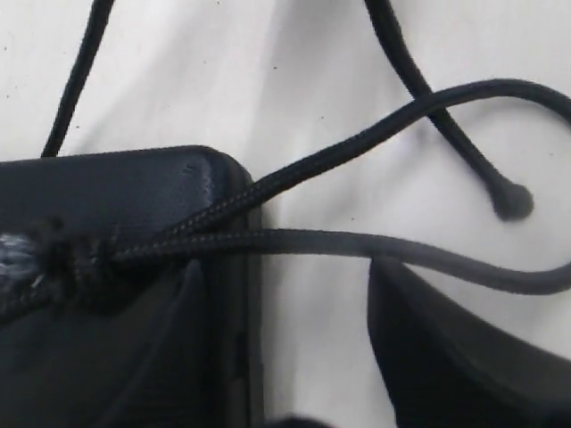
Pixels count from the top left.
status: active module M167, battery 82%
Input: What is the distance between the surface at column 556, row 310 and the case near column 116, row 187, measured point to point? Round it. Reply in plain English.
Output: The case near column 116, row 187 lies at a distance from the surface at column 556, row 310 of about 16 centimetres.
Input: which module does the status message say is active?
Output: The active module is M167.
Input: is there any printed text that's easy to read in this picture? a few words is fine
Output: no, none to be seen
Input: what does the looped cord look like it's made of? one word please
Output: fabric
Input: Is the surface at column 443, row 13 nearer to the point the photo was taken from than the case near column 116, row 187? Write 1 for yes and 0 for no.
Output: 0
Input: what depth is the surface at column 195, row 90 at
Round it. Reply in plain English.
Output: The distance between the lens and the surface at column 195, row 90 is 21 centimetres.
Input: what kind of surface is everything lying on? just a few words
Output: a plain white surface
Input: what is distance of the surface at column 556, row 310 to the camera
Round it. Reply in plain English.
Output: The camera depth at the surface at column 556, row 310 is 16 centimetres.
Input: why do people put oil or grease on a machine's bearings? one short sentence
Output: it cuts down friction and wear so the parts turn smoothly.
